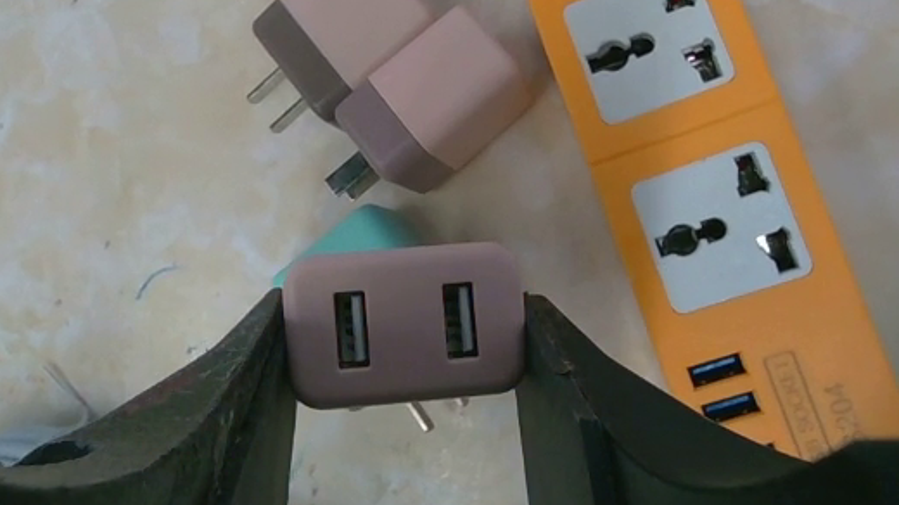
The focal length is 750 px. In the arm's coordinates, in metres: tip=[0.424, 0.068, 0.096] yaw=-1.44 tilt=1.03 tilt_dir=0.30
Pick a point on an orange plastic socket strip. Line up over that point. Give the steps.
Orange plastic socket strip: at (699, 187)
Going straight down, the gripper lands at: (419, 303)
Error right in the image: about 0.057 m
Error up in the image: about 0.028 m
Image right, in the arm's axes = (cos(yaw), sin(yaw)) = (cos(-1.44), sin(-1.44)) = (0.130, -0.991)
Image up, in the arm's axes = (-sin(yaw), cos(yaw)) = (0.991, 0.130)
Move = error right * image right + error up * image up = 0.057 * (0.130, -0.991) + 0.028 * (0.991, 0.130) = (0.035, -0.053) m
New position = tip + move = (0.424, 0.068) + (0.035, -0.053) = (0.459, 0.015) m
Distance to move = sqrt(0.035^2 + (-0.053)^2) = 0.064 m
Lined up to begin with (within 0.02 m)? 0.064 >= 0.02, so no
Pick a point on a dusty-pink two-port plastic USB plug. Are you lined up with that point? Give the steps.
Dusty-pink two-port plastic USB plug: at (403, 367)
Going straight down, the gripper lands at: (419, 303)
Error right in the image: about 0.006 m, after correcting for the viewing angle (in raw pixels, the point is left of the landing spot)
Error up in the image: about -0.011 m
Image right, in the arm's axes = (cos(yaw), sin(yaw)) = (cos(-1.44), sin(-1.44)) = (0.130, -0.991)
Image up, in the arm's axes = (-sin(yaw), cos(yaw)) = (0.991, 0.130)
Move = error right * image right + error up * image up = 0.006 * (0.130, -0.991) + (-0.011) * (0.991, 0.130) = (-0.010, -0.007) m
New position = tip + move = (0.424, 0.068) + (-0.010, -0.007) = (0.414, 0.061) m
Distance to move = sqrt((-0.010)^2 + (-0.007)^2) = 0.012 m
Lined up (within 0.02 m)? 0.012 < 0.02, so yes
